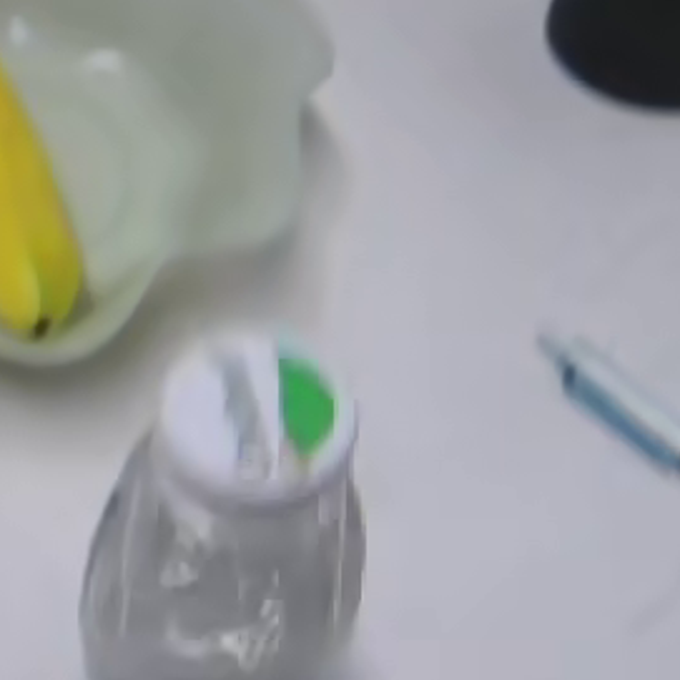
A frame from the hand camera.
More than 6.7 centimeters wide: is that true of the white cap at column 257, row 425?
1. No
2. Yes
1
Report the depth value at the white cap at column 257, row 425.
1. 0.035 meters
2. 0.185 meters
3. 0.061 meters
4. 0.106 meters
2
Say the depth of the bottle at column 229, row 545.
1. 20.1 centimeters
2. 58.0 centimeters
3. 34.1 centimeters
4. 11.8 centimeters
1
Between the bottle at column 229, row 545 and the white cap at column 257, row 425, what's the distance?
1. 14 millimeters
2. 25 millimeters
2
